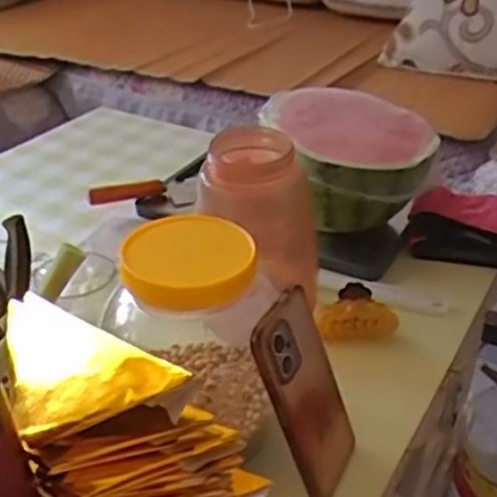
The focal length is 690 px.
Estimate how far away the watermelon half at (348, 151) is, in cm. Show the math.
Edges: (259, 123), (429, 124)
True span ≈ 20.4 cm
Span in pixels = √((429 − 259)² + (124 − 123)²) = 170 px
Distance = focal length × true span ÷ span in pixels = 690 × 20.4 ÷ 170 = 82.8 cm
